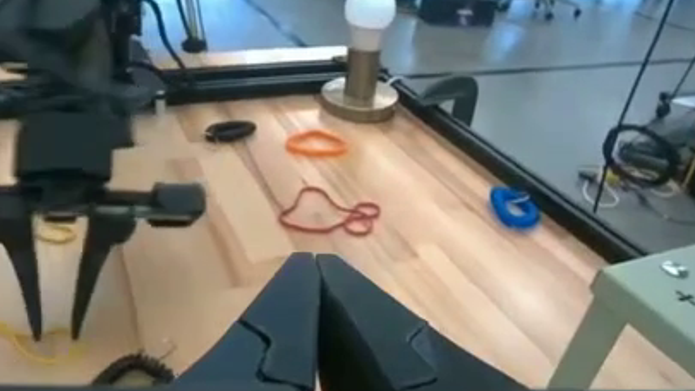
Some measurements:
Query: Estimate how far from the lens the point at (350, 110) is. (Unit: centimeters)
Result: 67.8
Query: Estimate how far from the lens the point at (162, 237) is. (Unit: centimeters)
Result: 44.2
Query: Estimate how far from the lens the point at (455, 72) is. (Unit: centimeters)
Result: 337.3
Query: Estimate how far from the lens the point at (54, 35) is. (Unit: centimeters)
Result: 27.2
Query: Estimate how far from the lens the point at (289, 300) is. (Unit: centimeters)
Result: 8.2
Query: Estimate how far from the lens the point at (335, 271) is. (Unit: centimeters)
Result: 9.5
